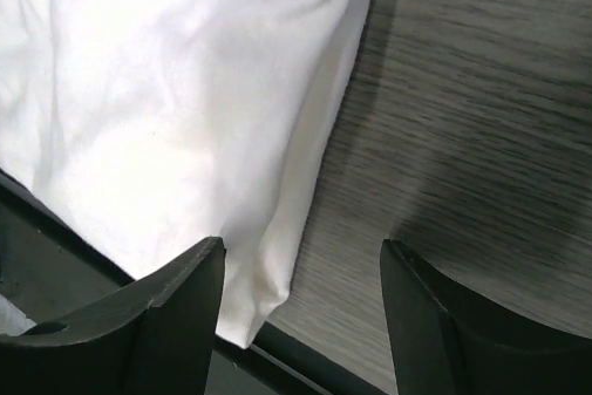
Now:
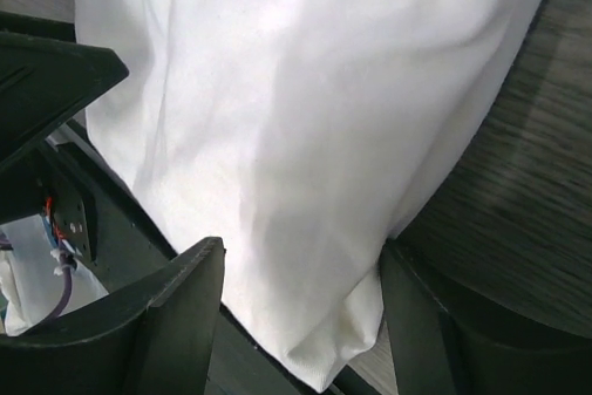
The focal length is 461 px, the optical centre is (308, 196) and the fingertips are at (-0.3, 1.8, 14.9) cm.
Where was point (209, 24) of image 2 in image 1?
[91, 10]
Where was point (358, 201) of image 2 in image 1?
[255, 159]
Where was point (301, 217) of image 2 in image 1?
[204, 181]
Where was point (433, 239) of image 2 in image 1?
[326, 188]
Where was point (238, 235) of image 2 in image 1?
[148, 211]
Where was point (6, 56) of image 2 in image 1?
out of view
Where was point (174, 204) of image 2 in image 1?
[78, 193]
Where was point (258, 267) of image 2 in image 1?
[171, 239]
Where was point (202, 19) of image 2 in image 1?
[84, 6]
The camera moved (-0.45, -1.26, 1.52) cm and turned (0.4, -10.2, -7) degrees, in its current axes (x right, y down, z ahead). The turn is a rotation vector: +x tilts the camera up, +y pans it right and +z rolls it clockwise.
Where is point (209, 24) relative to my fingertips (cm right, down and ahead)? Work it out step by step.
Same point in image 1: (91, 10)
Lens distortion: small
With the camera's turn undone = (91, 10) rotated by (-0.4, 10.2, 7) degrees = (207, 6)
Shift in y = 6 − 24 = -18 px
Pixels from centre = 6 − 196 = -190 px
Depth = (focal length × move down − pixels from centre × move ahead) ÷ shift = (461 × (-1.26) − (-190) × 1.52) ÷ (-18) = (-580.86 − (-288.8)) ÷ (-18) = -292.06 ÷ (-18) = 16.2 cm
Right of the camera = (x − centre x) × depth ÷ focal length = (209 − 308) × 16.2 ÷ 461 = -3.5 cm
Down from the camera = (y − centre y) × depth ÷ focal length = (24 − 196) × 16.2 ÷ 461 = -6.0 cm
From the fingertips = (right, down, depth) − fingertips = (-3.5, -6.0, 16.2) − (-0.3, 1.8, 14.9) = (-3.2, -7.8, 1.3) cm
Between the fingers? no
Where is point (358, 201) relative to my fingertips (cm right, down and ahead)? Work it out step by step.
Same point in image 1: (255, 159)
Lens distortion: small
With the camera's turn undone = (255, 159) rotated by (-0.4, 10.2, 7) degrees = (342, 161)
Shift in y = 161 − 201 = -40 px
Pixels from centre = 161 − 196 = -35 px
Depth = (focal length × move down − pixels from centre × move ahead) ÷ shift = (461 × (-1.26) − (-35) × 1.52) ÷ (-40) = (-580.86 − (-53.2)) ÷ (-40) = -527.66 ÷ (-40) = 13.2 cm
Right of the camera = (x − centre x) × depth ÷ focal length = (358 − 308) × 13.2 ÷ 461 = 1.4 cm
Down from the camera = (y − centre y) × depth ÷ focal length = (201 − 196) × 13.2 ÷ 461 = 0.1 cm
From the fingertips = (right, down, depth) − fingertips = (1.4, 0.1, 13.2) − (-0.3, 1.8, 14.9) = (1.7, -1.7, -1.7) cm
Between the fingers? no
